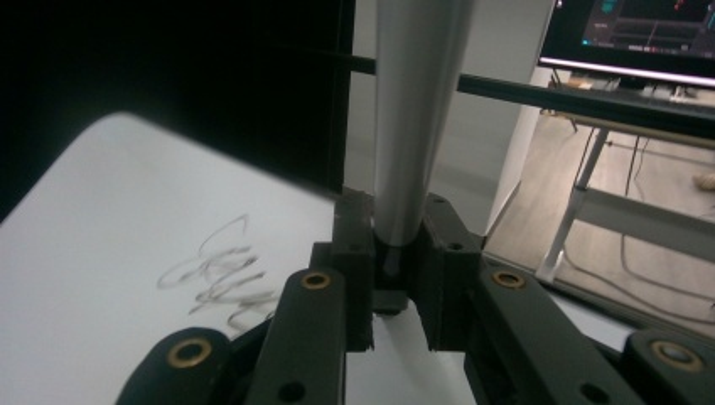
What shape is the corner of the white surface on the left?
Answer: The corner of the white surface is rounded.
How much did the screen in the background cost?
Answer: I can't tell the screen's price from this photo.
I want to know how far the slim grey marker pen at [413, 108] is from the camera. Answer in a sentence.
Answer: In this image, the depth of the slim grey marker pen at [413, 108] is roughly 2.3 inches.
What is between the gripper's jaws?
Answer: A grey cylindrical object, possibly a marker.
